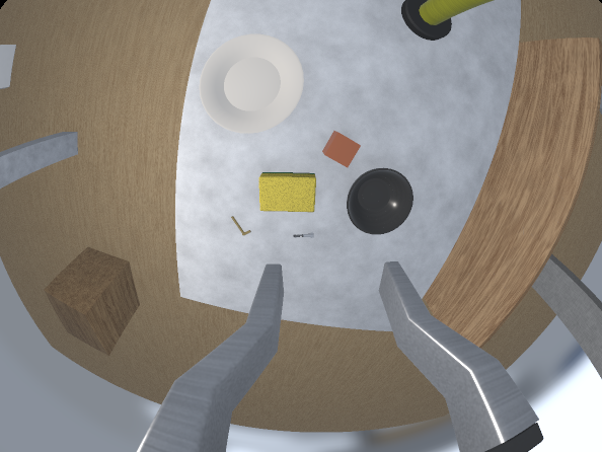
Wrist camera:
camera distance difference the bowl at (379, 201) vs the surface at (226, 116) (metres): 0.075
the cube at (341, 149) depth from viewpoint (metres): 0.321
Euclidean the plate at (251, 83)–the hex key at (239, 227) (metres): 0.247
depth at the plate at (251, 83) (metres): 0.306
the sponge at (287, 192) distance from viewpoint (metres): 0.356
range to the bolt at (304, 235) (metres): 0.420
